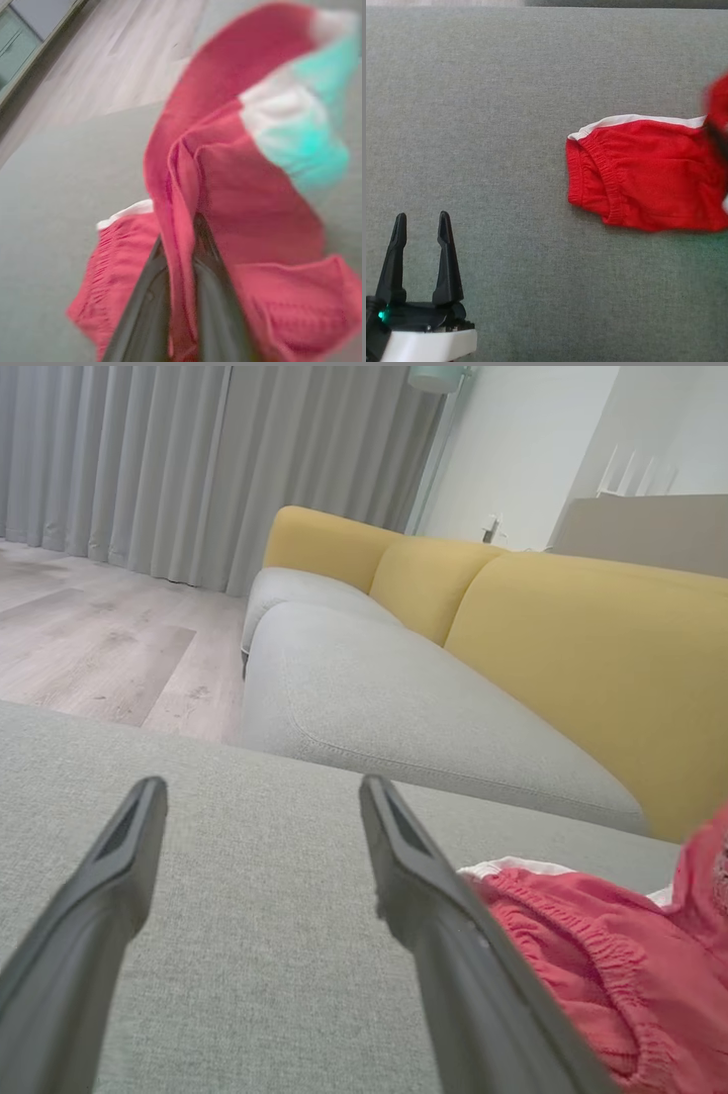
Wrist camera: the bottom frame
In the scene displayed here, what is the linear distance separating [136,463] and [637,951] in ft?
12.310

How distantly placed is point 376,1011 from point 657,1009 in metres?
0.126

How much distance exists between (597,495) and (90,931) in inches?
84.06

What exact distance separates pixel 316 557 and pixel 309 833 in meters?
2.612

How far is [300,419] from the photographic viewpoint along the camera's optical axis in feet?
10.601

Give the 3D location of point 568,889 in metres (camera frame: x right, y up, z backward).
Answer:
(0.107, -0.086, -0.285)

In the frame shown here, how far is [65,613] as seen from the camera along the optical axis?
6.234ft

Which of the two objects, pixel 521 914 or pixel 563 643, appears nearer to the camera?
pixel 521 914

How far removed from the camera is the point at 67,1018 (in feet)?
0.173

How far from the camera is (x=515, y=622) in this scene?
53.96 inches

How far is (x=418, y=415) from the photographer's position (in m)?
3.398

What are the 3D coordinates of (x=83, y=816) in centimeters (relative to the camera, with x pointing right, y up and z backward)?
(-16.6, -5.2, -26.7)

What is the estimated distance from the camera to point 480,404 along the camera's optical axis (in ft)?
9.288

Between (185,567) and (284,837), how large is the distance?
3.502 metres

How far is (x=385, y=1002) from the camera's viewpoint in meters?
0.227

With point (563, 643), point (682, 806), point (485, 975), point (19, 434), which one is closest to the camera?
point (485, 975)

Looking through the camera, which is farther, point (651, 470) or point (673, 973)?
point (651, 470)

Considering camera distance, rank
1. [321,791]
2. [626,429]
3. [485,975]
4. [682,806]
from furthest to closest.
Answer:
[626,429] > [682,806] > [321,791] > [485,975]

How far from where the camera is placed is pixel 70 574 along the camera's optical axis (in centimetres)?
261.7

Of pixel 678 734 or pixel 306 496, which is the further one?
pixel 306 496

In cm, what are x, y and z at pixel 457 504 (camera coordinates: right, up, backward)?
(47.6, 119.1, -279.5)

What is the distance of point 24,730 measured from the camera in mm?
343

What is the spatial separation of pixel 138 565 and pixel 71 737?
135.26 inches
